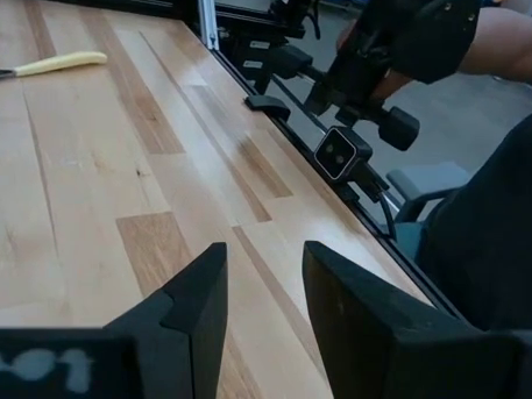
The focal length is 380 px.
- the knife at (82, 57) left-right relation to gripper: Left
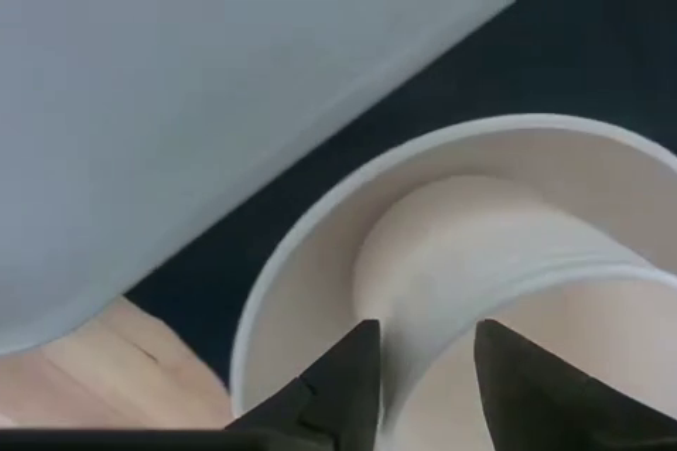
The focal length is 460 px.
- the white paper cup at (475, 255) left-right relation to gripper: Right
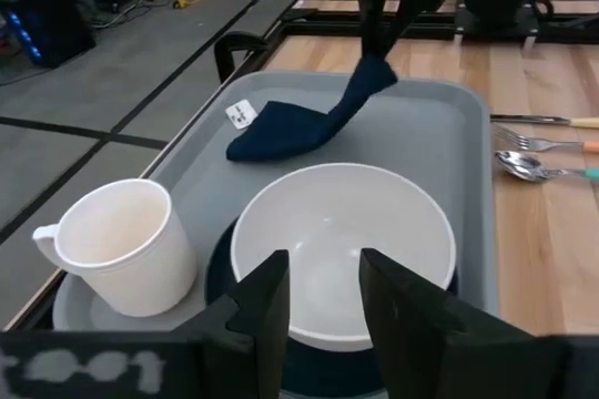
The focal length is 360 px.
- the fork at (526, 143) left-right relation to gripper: Right
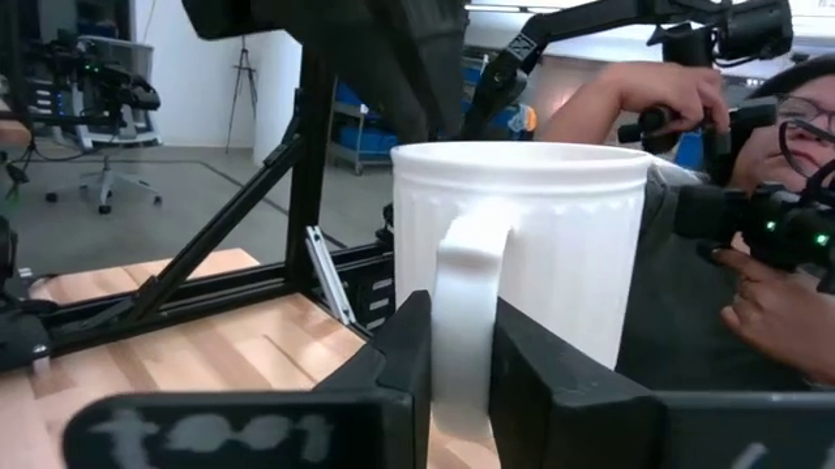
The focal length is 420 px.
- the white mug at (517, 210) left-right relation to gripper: Right
